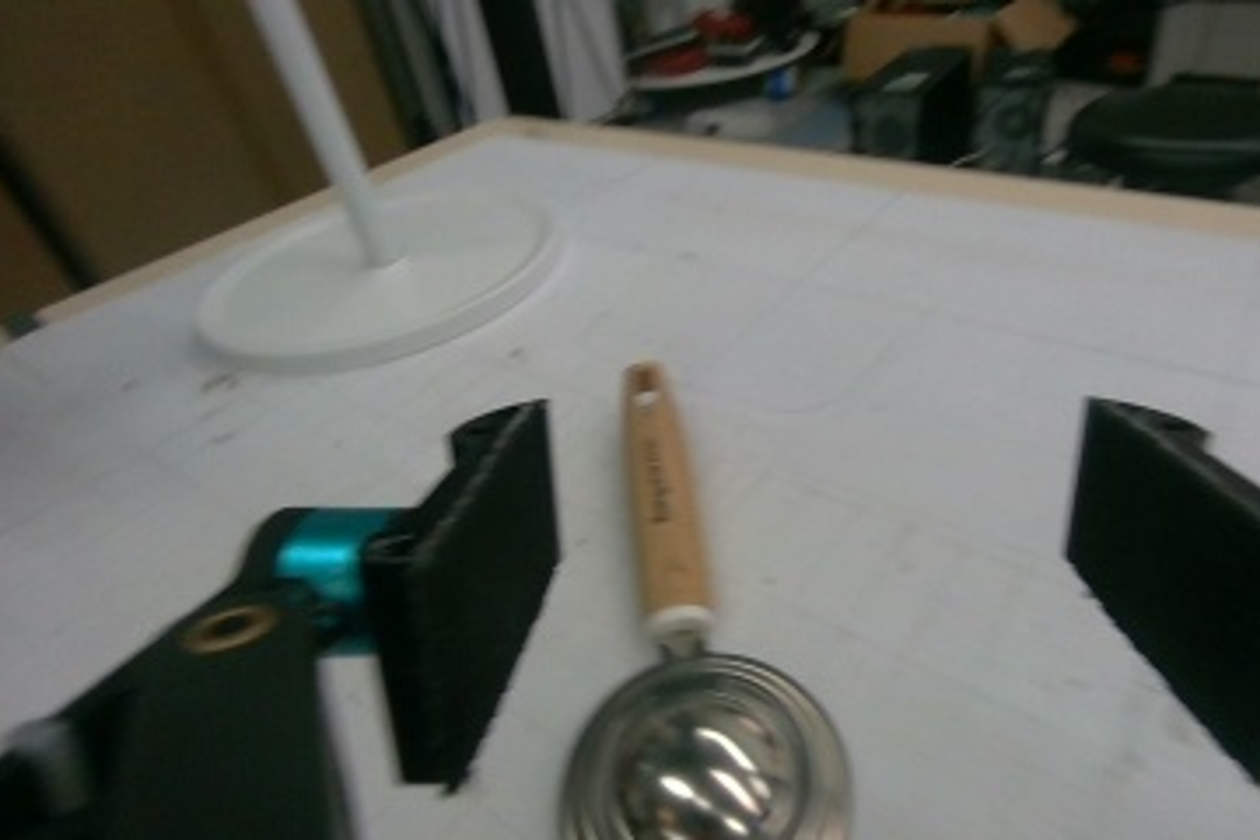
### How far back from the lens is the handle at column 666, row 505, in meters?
0.249 meters

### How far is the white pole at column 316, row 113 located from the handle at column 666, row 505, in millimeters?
312 millimeters

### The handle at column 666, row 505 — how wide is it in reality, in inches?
0.8 inches

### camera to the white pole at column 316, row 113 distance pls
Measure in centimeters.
39.9 centimeters

